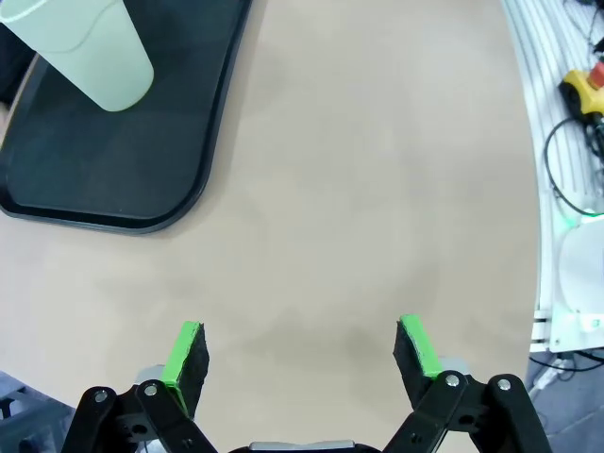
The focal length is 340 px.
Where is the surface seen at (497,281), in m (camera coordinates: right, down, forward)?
(0.171, 0.042, 0.262)

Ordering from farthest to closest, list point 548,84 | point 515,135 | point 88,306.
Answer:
point 548,84, point 515,135, point 88,306

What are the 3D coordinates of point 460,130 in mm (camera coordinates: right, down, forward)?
(148, -95, 285)

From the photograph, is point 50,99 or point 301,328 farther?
point 50,99

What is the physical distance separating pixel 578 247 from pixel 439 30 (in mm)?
352

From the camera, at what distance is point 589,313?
0.37m

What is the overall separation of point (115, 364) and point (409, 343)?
24.8 centimetres

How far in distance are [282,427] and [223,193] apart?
0.641ft

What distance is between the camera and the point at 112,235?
266mm

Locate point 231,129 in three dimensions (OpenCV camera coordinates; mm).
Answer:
(-60, -89, 283)

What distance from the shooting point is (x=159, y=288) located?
0.851ft

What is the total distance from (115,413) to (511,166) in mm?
344

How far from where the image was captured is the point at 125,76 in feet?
0.80

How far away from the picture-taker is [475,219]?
0.27 meters

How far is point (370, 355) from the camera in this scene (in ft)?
0.83

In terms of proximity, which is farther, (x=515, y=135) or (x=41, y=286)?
(x=515, y=135)

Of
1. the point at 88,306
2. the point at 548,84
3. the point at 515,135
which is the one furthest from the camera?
the point at 548,84

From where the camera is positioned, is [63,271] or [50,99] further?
[50,99]

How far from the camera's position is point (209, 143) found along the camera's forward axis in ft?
0.89

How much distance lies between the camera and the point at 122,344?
0.822 feet

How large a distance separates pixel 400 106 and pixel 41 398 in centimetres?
149.0

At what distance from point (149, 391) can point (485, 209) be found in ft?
0.94

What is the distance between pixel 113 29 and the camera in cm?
19.6
